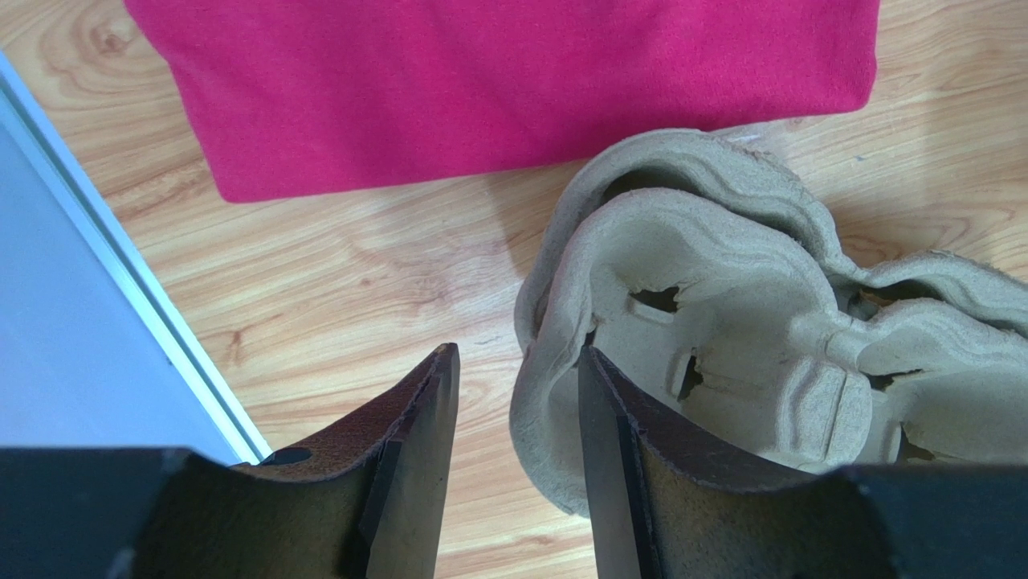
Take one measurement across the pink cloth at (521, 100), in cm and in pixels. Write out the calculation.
Real span ≈ 23.8 cm
Edges: (183, 100), (866, 100)
Span in the image = 866 - 183 = 683 px
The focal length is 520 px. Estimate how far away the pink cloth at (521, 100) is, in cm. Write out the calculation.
Distance = focal length × real span / span in the image = 520 × 23.8 / 683 = 18.1 cm
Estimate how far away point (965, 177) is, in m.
0.217
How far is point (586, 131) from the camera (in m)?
0.184
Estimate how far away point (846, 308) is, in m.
0.190
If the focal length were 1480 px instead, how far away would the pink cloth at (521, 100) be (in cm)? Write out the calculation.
Distance = focal length × real span / span in the image = 1480 × 23.8 / 683 = 51.6 cm
